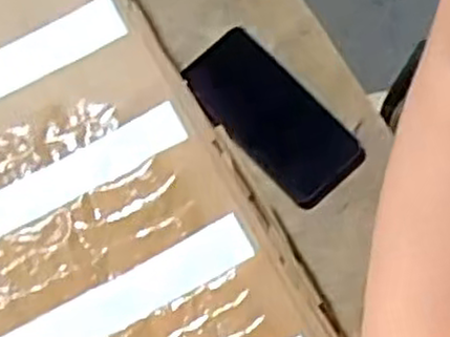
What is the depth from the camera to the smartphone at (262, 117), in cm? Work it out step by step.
Opposite edges: (203, 52), (340, 183)
Physical span across the line of sight ~ 16.8 cm
Apparent span = sqrt((340 - 203)**2 + (183 - 52)**2) = 190 px
Focal length ~ 750 px
Depth = focal length * physical span / apparent span = 750 * 16.8 / 190 = 66.3 cm
